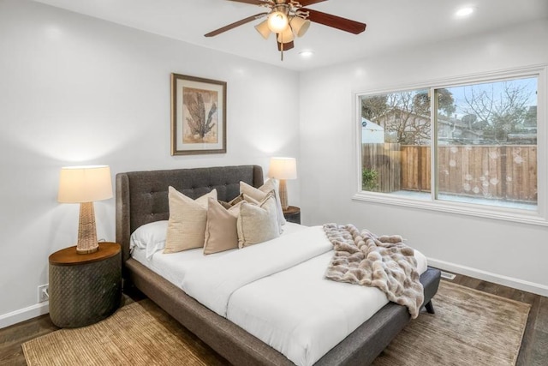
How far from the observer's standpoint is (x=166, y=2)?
2.59 m

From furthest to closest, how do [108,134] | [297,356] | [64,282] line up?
[108,134] → [64,282] → [297,356]

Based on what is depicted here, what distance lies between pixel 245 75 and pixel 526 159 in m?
3.27

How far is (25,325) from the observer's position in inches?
103

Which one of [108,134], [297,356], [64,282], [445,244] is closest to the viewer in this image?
[297,356]

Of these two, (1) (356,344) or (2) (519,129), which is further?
(2) (519,129)

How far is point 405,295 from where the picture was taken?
2223 millimetres

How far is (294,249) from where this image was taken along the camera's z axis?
2.66m

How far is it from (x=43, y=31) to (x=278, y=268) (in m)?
2.71

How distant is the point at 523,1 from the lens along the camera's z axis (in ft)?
8.46

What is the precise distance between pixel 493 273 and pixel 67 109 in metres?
4.45

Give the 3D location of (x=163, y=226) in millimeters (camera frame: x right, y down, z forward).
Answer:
(-1027, 408, 3006)

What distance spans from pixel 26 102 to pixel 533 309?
4622 millimetres

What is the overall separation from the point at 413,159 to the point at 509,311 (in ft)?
6.25

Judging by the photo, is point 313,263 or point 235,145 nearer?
point 313,263

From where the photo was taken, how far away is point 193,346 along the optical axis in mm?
2326

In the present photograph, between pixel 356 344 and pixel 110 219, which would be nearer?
pixel 356 344

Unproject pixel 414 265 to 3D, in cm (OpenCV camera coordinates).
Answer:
(109, 63, 248)

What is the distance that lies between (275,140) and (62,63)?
270cm

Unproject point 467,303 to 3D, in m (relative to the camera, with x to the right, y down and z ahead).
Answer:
(1.77, 1.10, 2.94)

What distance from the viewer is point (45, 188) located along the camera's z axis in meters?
2.72

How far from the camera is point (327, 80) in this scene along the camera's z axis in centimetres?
466

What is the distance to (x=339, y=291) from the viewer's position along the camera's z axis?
6.61 feet
